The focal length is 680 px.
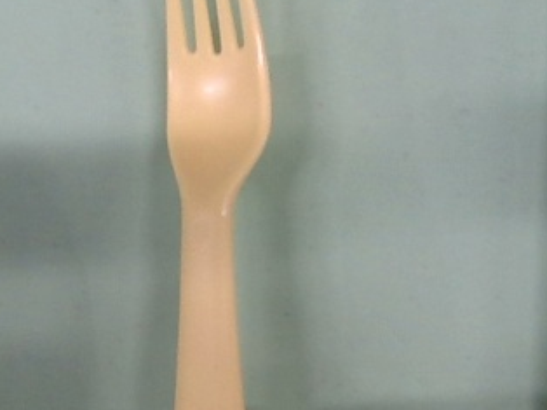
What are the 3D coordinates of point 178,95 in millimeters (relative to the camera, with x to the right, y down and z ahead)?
(-21, -24, 150)

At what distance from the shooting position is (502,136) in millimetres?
164

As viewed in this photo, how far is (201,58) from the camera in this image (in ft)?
0.493

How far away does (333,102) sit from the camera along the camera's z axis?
16.4 cm

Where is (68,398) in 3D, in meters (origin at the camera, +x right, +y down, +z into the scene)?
(-0.054, 0.051, 0.175)

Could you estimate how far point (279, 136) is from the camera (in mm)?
166

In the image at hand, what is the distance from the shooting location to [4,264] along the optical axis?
17.2 centimetres

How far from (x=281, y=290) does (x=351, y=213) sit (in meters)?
0.026

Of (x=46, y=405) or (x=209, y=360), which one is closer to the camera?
(x=209, y=360)

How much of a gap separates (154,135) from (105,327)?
0.168ft

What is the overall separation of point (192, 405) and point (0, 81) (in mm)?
92

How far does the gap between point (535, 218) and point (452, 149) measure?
0.088 ft

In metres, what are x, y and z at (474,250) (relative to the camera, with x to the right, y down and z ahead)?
(0.049, 0.011, 0.167)

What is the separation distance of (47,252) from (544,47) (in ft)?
0.431

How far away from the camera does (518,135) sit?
0.536 feet

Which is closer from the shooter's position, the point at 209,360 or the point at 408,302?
the point at 209,360

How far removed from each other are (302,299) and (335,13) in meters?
0.070

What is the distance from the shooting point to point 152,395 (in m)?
0.174

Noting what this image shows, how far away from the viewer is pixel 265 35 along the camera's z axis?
16.3cm

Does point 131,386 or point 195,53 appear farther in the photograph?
point 131,386

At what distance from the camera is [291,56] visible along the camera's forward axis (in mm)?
164
